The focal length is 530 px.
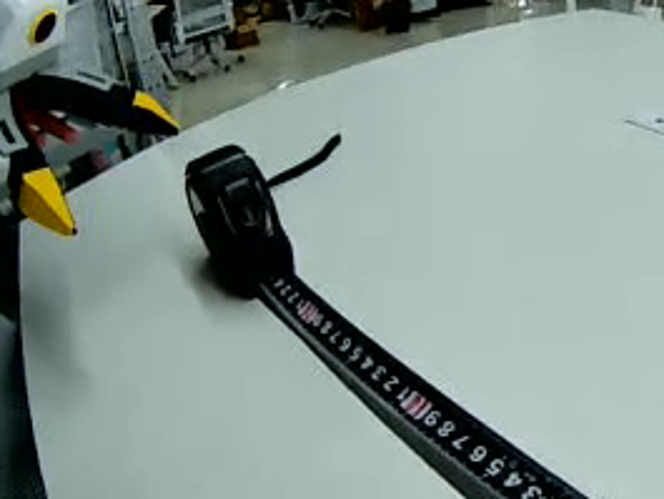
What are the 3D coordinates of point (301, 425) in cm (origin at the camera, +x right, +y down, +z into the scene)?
(-1.7, 8.5, 25.2)

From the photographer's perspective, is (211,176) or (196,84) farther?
(196,84)

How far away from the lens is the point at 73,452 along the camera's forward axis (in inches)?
10.64

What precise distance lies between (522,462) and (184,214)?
377 millimetres

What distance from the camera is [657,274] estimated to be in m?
0.276

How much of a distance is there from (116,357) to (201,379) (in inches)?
3.15

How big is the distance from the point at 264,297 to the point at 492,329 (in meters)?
0.145

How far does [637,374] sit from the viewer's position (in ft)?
0.729

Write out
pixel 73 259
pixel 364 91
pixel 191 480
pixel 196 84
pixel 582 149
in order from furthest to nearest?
pixel 196 84 > pixel 364 91 > pixel 73 259 > pixel 582 149 > pixel 191 480

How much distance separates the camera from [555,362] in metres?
0.244

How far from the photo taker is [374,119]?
0.572 meters

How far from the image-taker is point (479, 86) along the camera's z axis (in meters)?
0.609

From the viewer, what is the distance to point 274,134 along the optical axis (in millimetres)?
598

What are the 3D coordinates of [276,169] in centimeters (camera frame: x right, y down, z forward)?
(-5.5, -7.7, 51.1)

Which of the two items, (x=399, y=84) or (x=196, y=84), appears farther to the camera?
(x=196, y=84)

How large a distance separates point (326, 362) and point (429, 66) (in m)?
0.558

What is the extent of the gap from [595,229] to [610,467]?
0.188 meters

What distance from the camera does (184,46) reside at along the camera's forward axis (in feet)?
12.688

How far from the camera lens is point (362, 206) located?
16.28 inches

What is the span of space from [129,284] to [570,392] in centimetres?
32.9

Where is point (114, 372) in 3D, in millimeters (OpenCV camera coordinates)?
(-146, 74, 320)

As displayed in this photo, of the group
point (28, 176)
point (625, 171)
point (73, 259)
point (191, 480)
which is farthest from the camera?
point (73, 259)

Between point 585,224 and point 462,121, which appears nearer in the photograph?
point 585,224
